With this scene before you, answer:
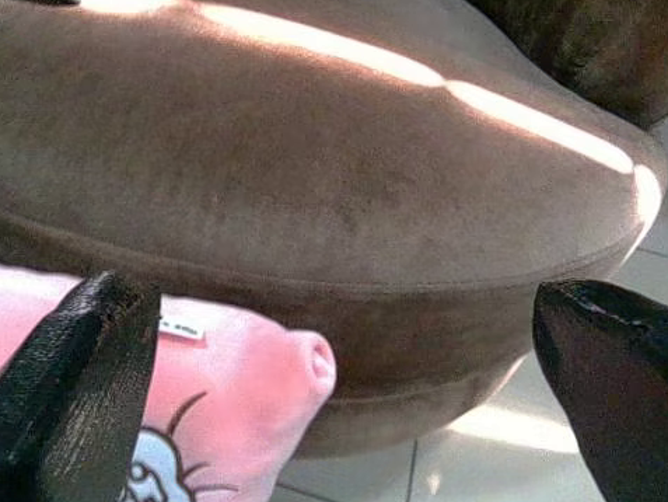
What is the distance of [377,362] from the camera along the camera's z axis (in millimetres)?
392

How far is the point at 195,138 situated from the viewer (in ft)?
1.095

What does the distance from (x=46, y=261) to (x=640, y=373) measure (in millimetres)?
331

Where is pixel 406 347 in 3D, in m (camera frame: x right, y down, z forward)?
(0.048, 0.064, 0.384)

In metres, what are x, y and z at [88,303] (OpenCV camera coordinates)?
(-0.034, 0.007, 0.078)

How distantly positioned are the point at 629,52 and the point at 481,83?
0.419 ft

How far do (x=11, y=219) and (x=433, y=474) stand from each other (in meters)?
0.499

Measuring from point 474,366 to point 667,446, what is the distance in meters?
0.379

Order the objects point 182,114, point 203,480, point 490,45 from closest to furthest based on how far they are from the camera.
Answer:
point 203,480
point 182,114
point 490,45

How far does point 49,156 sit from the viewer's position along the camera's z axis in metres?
0.321

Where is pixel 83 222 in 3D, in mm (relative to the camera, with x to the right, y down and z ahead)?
(-144, -16, 319)

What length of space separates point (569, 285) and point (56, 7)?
0.393 metres

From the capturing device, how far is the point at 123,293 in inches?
3.31

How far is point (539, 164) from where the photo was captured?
15.44 inches

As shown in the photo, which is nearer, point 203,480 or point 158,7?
point 203,480

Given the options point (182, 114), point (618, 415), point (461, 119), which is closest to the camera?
point (618, 415)

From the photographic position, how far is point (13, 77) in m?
0.339

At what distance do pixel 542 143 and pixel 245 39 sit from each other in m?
0.218

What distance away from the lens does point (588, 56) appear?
18.89 inches

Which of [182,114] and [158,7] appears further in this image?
[158,7]

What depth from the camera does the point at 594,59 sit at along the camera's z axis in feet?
1.566

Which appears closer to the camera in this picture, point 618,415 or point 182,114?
point 618,415

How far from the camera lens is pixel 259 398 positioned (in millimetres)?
275
